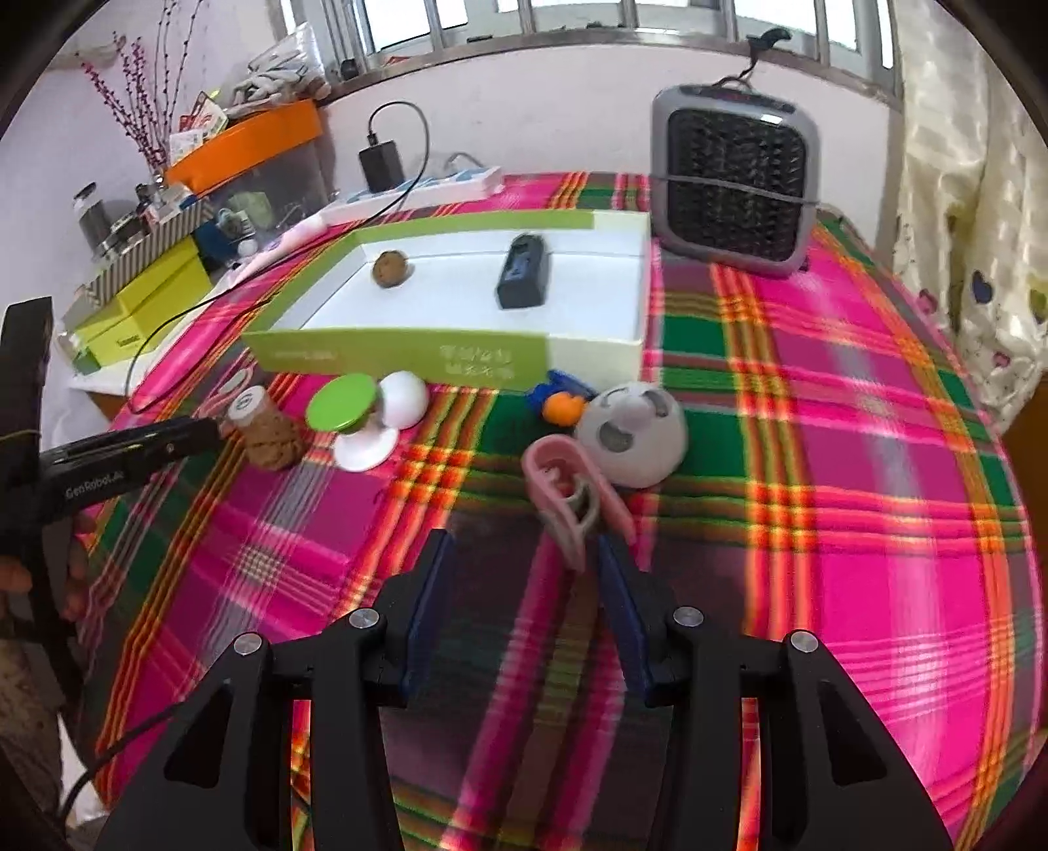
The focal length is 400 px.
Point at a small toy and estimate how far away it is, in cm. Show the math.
Position in the image: (631, 429)
Endpoints: (604, 393), (670, 474)
Size in the image = √((670 - 604)² + (474 - 393)²) = 104 px
True size ≈ 3.9 cm
Distance from the camera = focal length × true size / size in the image = 400 × 3.9 / 104 = 15.0 cm
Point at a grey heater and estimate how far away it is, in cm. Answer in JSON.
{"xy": [733, 154], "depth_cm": 17.6}
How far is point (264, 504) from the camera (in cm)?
16.4
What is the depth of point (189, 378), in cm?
26.3
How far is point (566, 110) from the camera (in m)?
0.421
